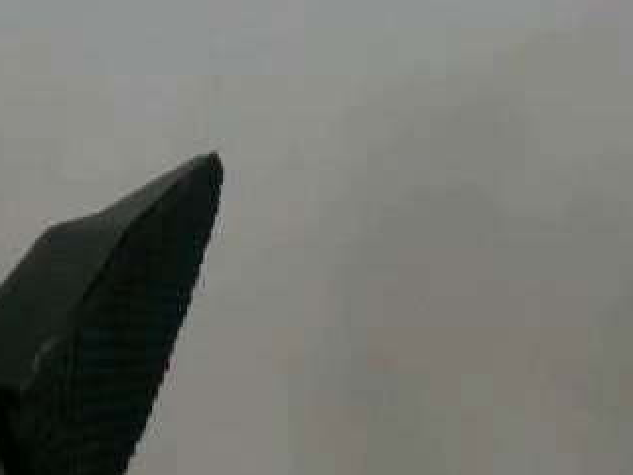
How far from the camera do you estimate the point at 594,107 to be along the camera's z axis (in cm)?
44.7

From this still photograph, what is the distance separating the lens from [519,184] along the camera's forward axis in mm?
471

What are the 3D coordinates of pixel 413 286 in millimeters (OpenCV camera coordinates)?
(78, 30, 505)

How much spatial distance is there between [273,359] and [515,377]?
199 mm

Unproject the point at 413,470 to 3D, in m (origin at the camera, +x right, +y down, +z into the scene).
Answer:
(0.084, 0.148, 0.549)

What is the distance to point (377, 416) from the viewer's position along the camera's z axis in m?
0.54

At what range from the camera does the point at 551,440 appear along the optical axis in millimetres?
523

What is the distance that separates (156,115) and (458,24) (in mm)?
231

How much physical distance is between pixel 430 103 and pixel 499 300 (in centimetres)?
13.2

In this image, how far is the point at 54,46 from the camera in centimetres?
50.0

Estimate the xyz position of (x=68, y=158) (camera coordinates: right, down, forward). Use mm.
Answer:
(-185, -46, 522)

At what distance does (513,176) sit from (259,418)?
259mm

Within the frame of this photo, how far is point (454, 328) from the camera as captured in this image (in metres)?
0.51

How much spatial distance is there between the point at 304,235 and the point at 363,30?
0.13 meters

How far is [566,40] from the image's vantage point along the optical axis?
1.437 ft

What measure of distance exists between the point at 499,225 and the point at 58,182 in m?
0.34

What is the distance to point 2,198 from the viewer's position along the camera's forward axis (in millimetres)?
538

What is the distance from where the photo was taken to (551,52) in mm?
442
